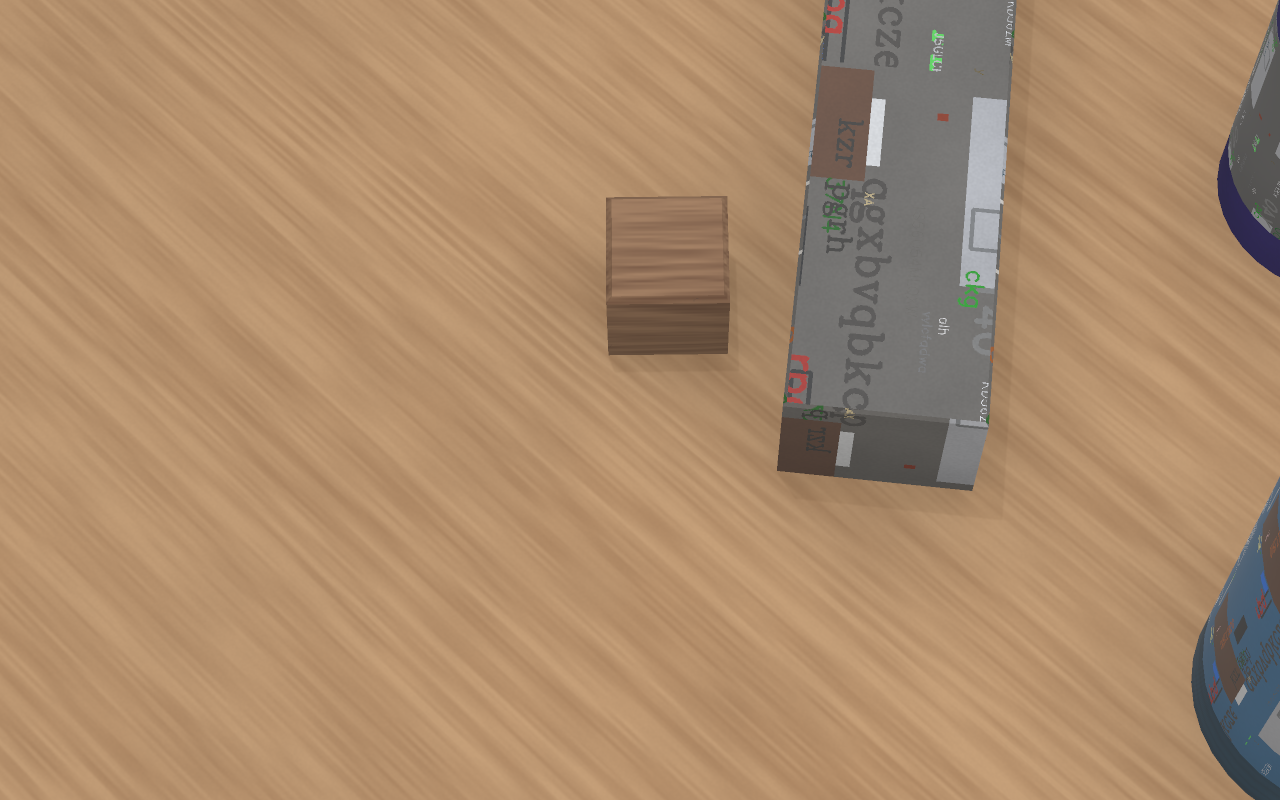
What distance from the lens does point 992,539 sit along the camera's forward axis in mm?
624

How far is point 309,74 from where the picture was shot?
26.89 inches

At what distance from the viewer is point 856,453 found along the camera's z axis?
61.7 centimetres

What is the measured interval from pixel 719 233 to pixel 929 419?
71 mm

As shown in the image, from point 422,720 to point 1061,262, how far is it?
0.644 ft

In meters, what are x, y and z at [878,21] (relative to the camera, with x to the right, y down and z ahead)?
(0.058, -0.093, 0.644)

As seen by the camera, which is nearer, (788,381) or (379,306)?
(788,381)

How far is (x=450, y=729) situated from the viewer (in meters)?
0.60

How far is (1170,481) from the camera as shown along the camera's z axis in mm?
630

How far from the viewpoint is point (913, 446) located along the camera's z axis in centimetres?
61.0

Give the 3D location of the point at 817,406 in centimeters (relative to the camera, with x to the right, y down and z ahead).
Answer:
(4.0, 0.1, 59.9)

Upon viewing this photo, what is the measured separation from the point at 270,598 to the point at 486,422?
68mm

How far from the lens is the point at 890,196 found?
2.042 feet

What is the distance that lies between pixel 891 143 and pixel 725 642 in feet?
0.41

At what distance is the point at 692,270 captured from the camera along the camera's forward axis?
2.045 ft

